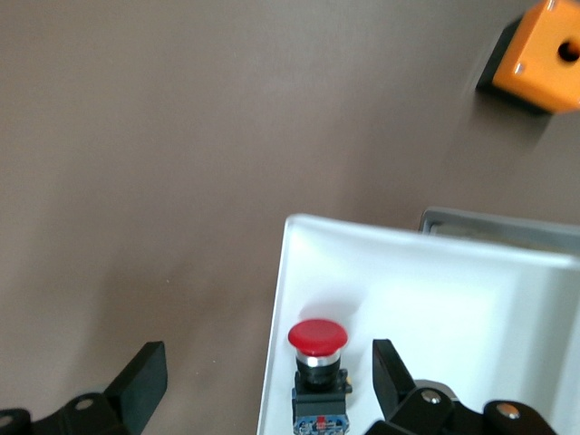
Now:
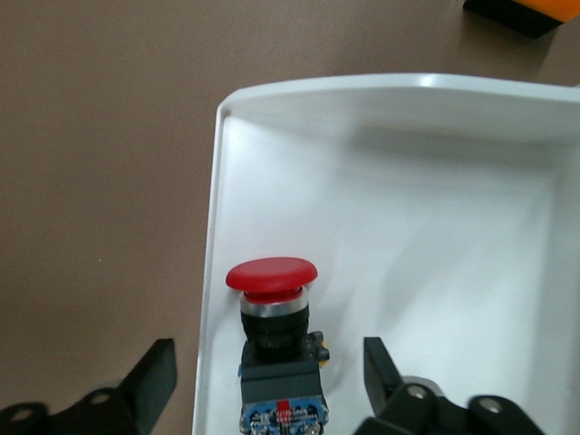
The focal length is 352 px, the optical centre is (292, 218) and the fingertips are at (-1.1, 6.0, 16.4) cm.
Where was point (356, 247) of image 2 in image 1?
[373, 316]
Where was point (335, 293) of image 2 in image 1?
[357, 344]
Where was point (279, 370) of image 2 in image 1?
[319, 397]
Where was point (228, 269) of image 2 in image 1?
[289, 328]
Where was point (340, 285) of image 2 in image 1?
[360, 339]
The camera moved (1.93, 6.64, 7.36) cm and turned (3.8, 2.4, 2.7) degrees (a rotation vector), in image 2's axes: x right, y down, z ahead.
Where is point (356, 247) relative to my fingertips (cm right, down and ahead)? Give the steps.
In image 1: (373, 316)
Lens distortion: small
With the camera's turn undone = (373, 316) rotated by (-3.8, -2.4, -2.7) degrees = (364, 337)
Shift in y = 337 - 247 = 90 px
Pixels from centre = 337 - 218 = 119 px
Depth = (focal length * move down - pixels from centre * move ahead) / shift = (352 * 6.64 - 119 * 7.36) / 90 = (2337.28 - 875.84) / 90 = 1461.44 / 90 = 16.2 cm
Right of the camera = (x - centre x) * depth / focal length = (356 - 292) * 16.2 / 352 = 2.9 cm
Down from the camera = (y - centre y) * depth / focal length = (247 - 218) * 16.2 / 352 = 1.3 cm
Offset = (right, down, depth) - fingertips = (2.9, 1.3, 16.2) - (-1.1, 6.0, 16.4) = (4.0, -4.7, -0.2) cm
Between the fingers? no
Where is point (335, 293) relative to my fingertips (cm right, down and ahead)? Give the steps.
In image 1: (357, 344)
Lens distortion: small
With the camera's turn undone = (357, 344) rotated by (-3.8, -2.4, -2.7) degrees = (350, 367)
Shift in y = 367 - 293 = 74 px
Pixels from centre = 367 - 218 = 149 px
Depth = (focal length * move down - pixels from centre * move ahead) / shift = (352 * 6.64 - 149 * 7.36) / 74 = (2337.28 - 1096.64) / 74 = 1240.64 / 74 = 16.8 cm
Right of the camera = (x - centre x) * depth / focal length = (335 - 292) * 16.8 / 352 = 2.1 cm
Down from the camera = (y - centre y) * depth / focal length = (293 - 218) * 16.8 / 352 = 3.6 cm
Offset = (right, down, depth) - fingertips = (2.1, 3.6, 16.8) - (-1.1, 6.0, 16.4) = (3.2, -2.4, 0.4) cm
Between the fingers? no
